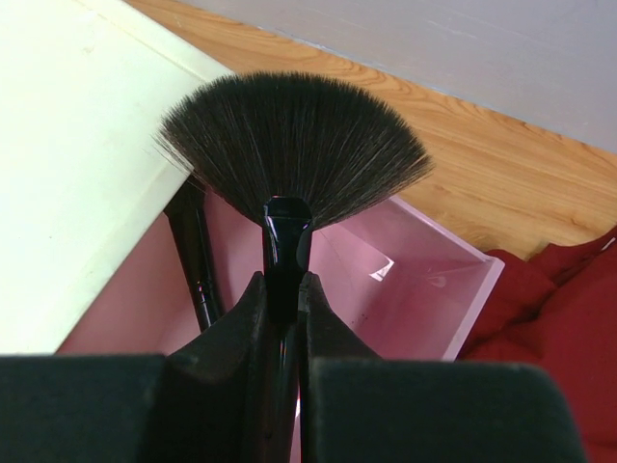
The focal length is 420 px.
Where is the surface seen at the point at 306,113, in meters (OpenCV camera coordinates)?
(-0.001, -0.037, 0.129)

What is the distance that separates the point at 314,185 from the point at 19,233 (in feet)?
0.32

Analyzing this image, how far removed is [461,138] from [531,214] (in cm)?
10.3

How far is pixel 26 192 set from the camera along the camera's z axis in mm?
138

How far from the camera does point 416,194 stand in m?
0.41

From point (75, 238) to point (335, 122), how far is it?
93mm

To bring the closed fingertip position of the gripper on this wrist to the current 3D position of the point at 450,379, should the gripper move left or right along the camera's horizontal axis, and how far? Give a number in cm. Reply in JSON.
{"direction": "right", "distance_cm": 1.8}

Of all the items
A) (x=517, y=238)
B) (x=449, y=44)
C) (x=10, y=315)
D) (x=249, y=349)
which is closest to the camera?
(x=249, y=349)

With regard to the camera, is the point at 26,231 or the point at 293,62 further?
the point at 293,62

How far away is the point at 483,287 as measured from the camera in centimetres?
15.6

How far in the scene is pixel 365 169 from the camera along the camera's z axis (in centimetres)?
13.2

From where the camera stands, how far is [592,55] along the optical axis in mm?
326

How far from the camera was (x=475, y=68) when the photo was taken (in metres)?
0.38

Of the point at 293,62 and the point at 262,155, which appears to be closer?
the point at 262,155

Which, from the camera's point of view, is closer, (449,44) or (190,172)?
(190,172)

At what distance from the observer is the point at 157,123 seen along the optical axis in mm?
146

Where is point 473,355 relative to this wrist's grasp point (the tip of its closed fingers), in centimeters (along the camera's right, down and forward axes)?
(14.9, 8.8, 20.9)

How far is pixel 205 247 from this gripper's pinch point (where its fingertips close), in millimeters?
71

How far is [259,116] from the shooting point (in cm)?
12.9

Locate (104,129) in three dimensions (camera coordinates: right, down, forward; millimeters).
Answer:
(-71, -36, 144)

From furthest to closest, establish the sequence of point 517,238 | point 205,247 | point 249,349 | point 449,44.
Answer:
point 517,238 > point 449,44 > point 205,247 > point 249,349

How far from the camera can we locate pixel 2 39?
0.482ft

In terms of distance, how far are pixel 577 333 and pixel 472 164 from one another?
17.9 cm

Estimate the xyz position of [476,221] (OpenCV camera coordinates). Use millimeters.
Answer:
(165, -10, 406)

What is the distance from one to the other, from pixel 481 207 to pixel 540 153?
3.55 inches

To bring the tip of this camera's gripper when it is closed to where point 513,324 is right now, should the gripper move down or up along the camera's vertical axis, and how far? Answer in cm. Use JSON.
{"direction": "down", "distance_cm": 6.7}

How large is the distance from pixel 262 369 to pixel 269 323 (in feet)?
0.09
